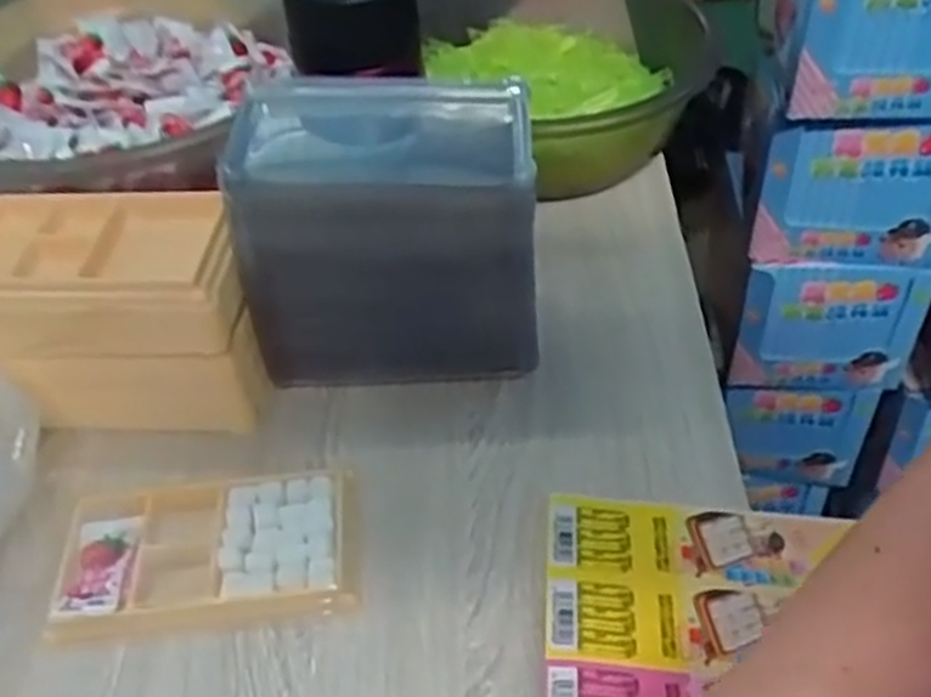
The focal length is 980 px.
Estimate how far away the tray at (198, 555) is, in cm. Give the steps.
Endpoints: (58, 569), (345, 535)
Physical size ≈ 13.0 cm
Size in the image = √((345 - 58)² + (569 - 535)²) = 289 px
Depth = focal length · physical size / size in the image = 980 · 13.0 / 289 = 44.1 cm
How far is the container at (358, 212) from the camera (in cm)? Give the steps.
Endpoints: (219, 186), (534, 186)
Physical size ≈ 15.9 cm
Size in the image = 534 - 219 = 315 px
Depth = focal length · physical size / size in the image = 980 · 15.9 / 315 = 49.5 cm
